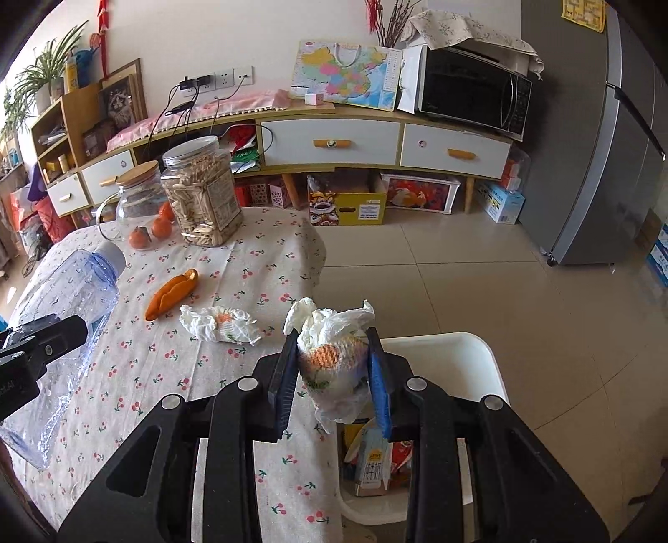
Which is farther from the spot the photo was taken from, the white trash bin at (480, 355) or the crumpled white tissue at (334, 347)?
the white trash bin
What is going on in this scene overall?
A black two-jawed gripper holds a crumpled white wad over an open bin beside a table. The table has a patterned cloth with jars, a clear plastic bottle and an orange item on it. Behind it are a long cabinet with drawers, a microwave and a fridge.
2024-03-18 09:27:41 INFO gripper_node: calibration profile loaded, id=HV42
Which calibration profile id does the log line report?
The calibration profile id is HV42.
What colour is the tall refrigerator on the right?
The refrigerator is grey.
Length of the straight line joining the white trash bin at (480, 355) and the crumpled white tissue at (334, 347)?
30cm
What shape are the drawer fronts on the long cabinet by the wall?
The drawer fronts are rectangular.
